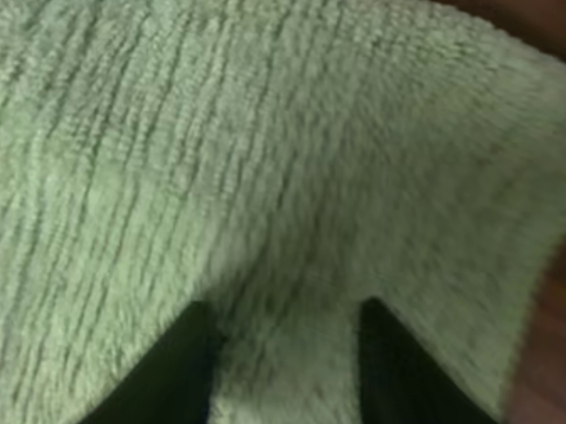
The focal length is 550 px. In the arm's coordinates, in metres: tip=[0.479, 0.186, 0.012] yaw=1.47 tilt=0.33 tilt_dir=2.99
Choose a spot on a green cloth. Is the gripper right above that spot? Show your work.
Green cloth: at (90, 133)
Where the gripper would land: (276, 328)
Error right in the picture ≈ -0.033 m
Error up in the picture ≈ 0.036 m
Picture right, in the arm's axes = (cos(yaw), sin(yaw)) = (cos(1.47), sin(1.47)) = (0.101, 0.995)
Picture up, in the arm's axes = (-sin(yaw), cos(yaw)) = (-0.995, 0.101)
Move = error right · picture right + error up · picture up = -0.033 · (0.101, 0.995) + 0.036 · (-0.995, 0.101) = (-0.039, -0.029) m
Goal = tip + move = (0.479, 0.186) + (-0.039, -0.029) = (0.440, 0.157) m
Distance to move = √((-0.039)² + (-0.029)²) = 0.049 m
Lined up (within 0.02 m)? 0.049 ≥ 0.02, so no
